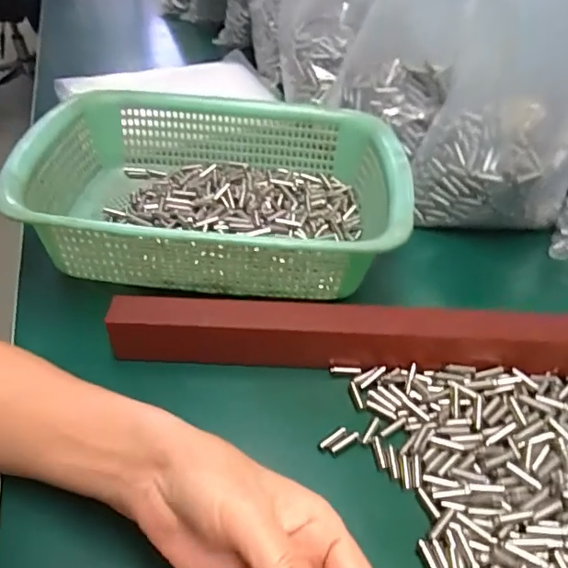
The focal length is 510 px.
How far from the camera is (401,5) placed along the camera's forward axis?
48.3cm

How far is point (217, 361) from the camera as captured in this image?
0.355 meters

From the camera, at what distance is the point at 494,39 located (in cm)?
49.7

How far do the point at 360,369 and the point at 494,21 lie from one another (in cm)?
34.0

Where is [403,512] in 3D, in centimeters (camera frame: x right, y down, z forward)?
(6.7, 13.0, 28.0)

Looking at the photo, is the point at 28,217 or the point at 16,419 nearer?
the point at 16,419

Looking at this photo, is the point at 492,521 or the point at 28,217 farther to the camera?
the point at 28,217

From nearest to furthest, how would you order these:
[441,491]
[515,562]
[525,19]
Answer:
[515,562]
[441,491]
[525,19]

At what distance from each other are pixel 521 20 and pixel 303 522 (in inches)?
18.39

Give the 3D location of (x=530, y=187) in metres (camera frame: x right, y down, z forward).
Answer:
(0.198, -0.074, 0.435)

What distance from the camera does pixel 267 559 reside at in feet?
0.593

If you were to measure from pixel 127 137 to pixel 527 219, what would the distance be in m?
0.379

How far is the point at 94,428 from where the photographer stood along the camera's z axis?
243mm

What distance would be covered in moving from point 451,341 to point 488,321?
0.028m

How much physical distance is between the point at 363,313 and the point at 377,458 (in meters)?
0.094

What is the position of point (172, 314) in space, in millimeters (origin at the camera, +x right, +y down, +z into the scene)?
(-74, 22, 335)

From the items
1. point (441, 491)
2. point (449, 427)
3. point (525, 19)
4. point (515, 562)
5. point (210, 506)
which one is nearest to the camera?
point (210, 506)

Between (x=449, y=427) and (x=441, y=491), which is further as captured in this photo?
(x=449, y=427)

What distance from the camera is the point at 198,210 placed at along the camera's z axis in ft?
1.410

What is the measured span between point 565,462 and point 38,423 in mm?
295

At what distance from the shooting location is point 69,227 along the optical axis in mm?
343

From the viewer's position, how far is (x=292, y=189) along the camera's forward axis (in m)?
0.468

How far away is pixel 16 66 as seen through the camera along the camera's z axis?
2327 mm
